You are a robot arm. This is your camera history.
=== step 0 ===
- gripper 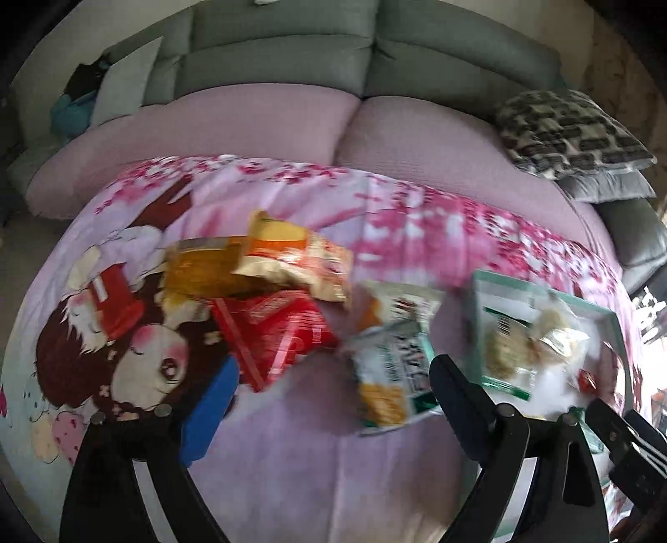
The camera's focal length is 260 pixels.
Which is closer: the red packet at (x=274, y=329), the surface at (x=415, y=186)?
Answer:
The red packet at (x=274, y=329)
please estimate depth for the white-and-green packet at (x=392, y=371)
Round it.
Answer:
6 inches
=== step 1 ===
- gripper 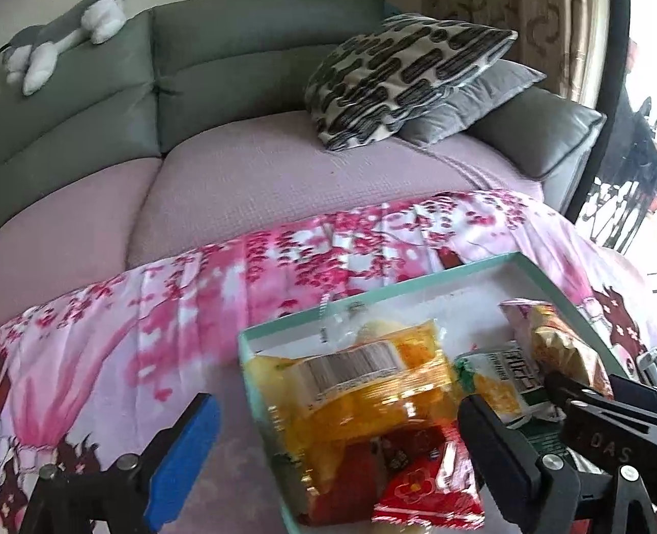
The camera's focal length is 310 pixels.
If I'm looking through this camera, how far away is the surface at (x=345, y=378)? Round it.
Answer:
6 inches
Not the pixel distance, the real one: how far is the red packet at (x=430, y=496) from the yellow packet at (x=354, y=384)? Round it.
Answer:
3 inches
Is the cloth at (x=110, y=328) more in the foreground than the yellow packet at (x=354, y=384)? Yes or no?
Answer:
No
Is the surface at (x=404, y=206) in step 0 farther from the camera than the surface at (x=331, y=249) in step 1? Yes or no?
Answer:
No
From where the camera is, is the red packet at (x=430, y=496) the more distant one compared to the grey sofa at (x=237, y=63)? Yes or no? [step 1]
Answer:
No
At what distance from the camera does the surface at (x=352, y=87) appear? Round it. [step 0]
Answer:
26 inches
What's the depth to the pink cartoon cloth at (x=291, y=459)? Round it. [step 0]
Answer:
6 inches
